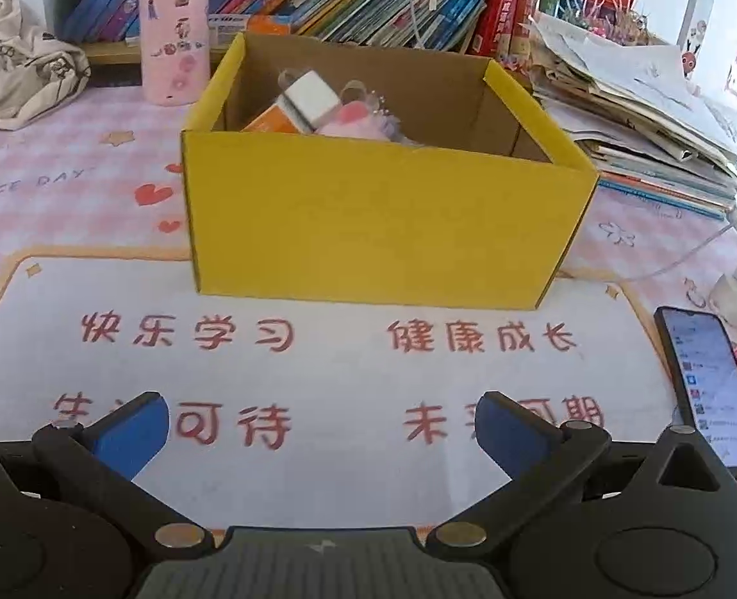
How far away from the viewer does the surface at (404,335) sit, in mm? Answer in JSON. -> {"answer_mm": 307}
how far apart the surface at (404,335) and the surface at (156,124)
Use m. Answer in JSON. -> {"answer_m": 0.367}
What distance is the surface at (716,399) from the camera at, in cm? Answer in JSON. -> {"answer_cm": 28.9}
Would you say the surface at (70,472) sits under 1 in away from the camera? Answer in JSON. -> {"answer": false}
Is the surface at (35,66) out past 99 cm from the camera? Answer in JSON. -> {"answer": false}
